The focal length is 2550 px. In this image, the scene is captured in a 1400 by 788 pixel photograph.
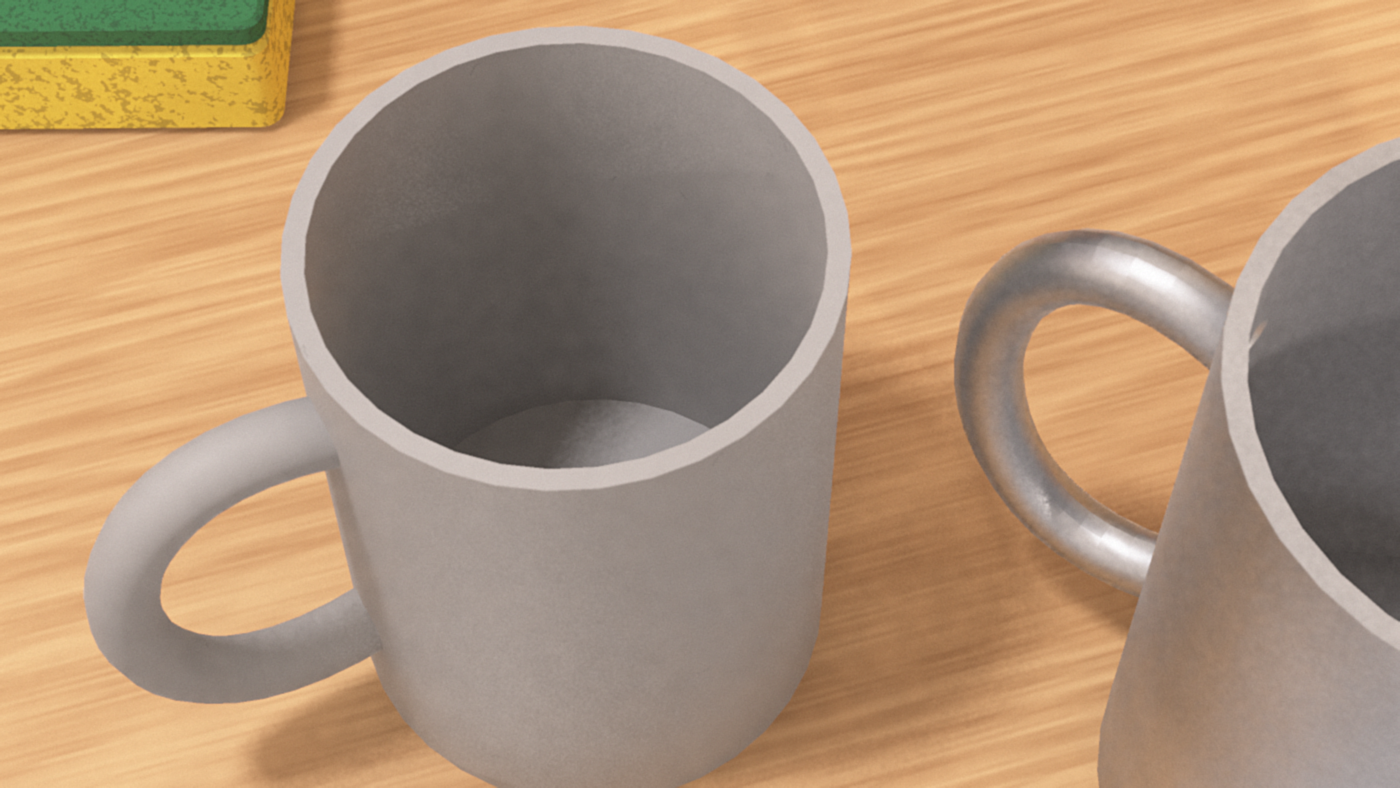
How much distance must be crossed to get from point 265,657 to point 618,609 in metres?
0.062

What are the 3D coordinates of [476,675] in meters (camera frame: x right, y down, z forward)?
(-0.031, 0.039, 0.354)

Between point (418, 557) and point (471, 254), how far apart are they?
0.061 meters

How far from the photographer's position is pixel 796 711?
0.392 meters

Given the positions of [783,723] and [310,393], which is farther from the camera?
[783,723]

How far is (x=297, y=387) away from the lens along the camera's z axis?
42.4cm

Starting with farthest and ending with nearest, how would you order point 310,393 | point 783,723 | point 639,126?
1. point 783,723
2. point 639,126
3. point 310,393

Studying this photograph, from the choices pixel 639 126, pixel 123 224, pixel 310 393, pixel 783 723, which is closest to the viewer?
pixel 310 393

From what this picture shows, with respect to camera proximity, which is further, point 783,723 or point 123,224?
point 123,224

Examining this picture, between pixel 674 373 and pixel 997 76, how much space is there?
3.75 inches

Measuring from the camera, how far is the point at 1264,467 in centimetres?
28.8

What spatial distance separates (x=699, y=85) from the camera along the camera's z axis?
34.3 centimetres

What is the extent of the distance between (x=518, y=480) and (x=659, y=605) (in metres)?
0.037

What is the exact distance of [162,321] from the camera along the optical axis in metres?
0.431

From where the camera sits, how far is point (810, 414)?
12.74 inches

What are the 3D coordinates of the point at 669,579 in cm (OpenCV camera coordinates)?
(-0.4, 2.4, 32.9)

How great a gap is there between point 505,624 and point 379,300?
5.6 cm

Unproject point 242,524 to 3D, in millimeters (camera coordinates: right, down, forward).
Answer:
(-74, 21, 410)

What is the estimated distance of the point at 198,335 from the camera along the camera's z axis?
0.430 meters

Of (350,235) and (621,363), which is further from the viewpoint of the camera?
(621,363)

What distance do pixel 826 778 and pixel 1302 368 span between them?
0.316 feet

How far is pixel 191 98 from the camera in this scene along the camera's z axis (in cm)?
44.4

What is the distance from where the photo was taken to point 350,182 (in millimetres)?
339
